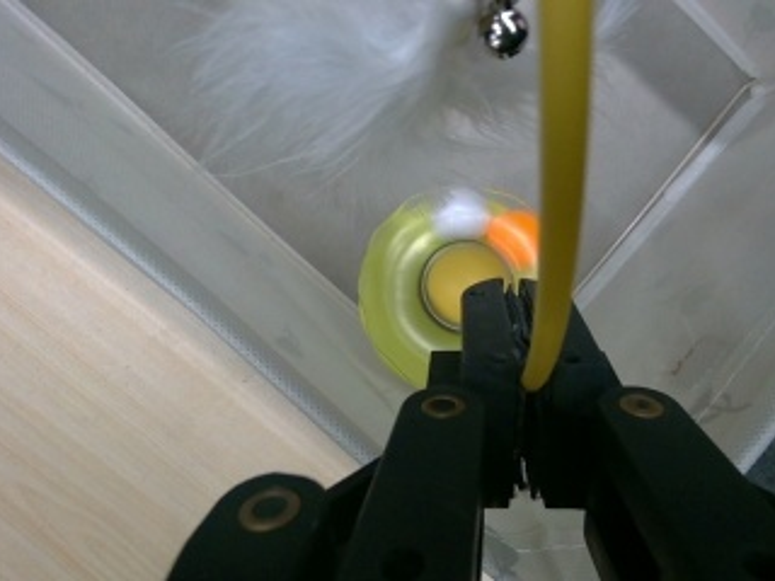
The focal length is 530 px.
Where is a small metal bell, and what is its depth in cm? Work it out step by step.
Position in the image: (495, 30)
Edges: (480, 29), (526, 29)
Apparent size = 526 − 480 = 46 px
Physical size ≈ 2.7 cm
Distance = focal length × physical size ÷ apparent size = 530 × 2.7 ÷ 46 = 31.1 cm
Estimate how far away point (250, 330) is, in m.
0.13
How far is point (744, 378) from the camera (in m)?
0.15
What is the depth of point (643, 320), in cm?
24.0
